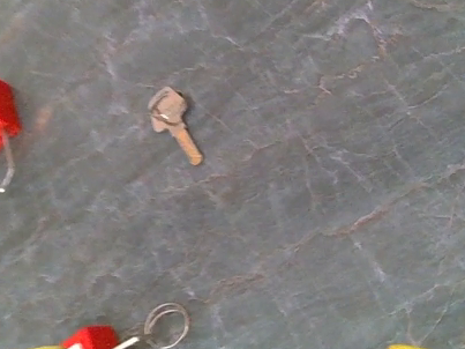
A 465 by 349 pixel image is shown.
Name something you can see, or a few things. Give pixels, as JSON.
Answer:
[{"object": "small ring", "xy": [165, 326]}]

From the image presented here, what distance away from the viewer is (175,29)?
27.4cm

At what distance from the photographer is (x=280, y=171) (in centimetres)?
21.7

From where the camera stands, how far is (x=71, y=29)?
319 mm

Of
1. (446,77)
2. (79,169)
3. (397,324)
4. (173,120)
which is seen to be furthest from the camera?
(79,169)

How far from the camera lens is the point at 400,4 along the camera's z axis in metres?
0.21

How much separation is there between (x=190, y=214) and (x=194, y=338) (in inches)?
2.42

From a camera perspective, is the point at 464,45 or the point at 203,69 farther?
the point at 203,69

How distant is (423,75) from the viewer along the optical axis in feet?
0.66

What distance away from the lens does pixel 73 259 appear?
10.12 inches

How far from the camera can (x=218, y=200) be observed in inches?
8.92

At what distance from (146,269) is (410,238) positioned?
130 millimetres

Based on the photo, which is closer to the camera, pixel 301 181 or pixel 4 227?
pixel 301 181

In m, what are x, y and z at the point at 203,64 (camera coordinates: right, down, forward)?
(-0.016, -0.062, 0.257)

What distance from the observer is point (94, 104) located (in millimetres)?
287

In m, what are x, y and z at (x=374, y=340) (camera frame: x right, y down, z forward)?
(0.056, 0.066, 0.177)

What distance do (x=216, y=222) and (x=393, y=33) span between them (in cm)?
12.1

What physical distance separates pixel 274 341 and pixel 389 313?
0.05 metres
